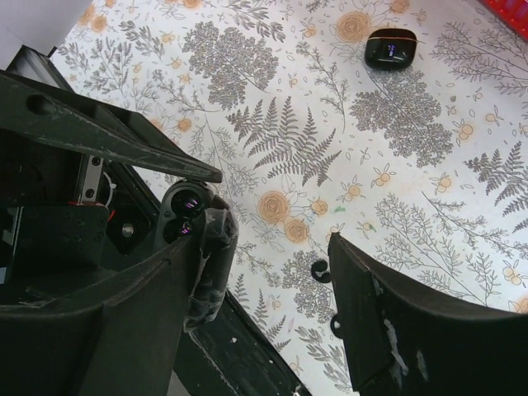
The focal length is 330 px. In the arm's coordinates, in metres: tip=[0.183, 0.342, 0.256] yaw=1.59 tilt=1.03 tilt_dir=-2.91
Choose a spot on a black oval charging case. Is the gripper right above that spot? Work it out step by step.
Black oval charging case: pixel (391, 47)
Spot straight below the gripper: (331, 242)
Gap right in the picture ≈ 0.074 m
Gap up in the picture ≈ 0.212 m
Picture right, in the arm's axes = (cos(yaw), sin(yaw)) = (cos(1.59), sin(1.59)) = (-0.019, 1.000)
Picture up, in the arm's axes = (-sin(yaw), cos(yaw)) = (-1.000, -0.019)
Move = gap right · picture right + gap up · picture up = 0.074 · (-0.019, 1.000) + 0.212 · (-1.000, -0.019) = (-0.213, 0.070) m
New position = tip + move = (0.183, 0.342) + (-0.213, 0.070) = (-0.030, 0.412) m
Distance to move = √((-0.213)² + 0.070²) = 0.224 m
Lined up (within 0.02 m)? 0.224 ≥ 0.02, so no
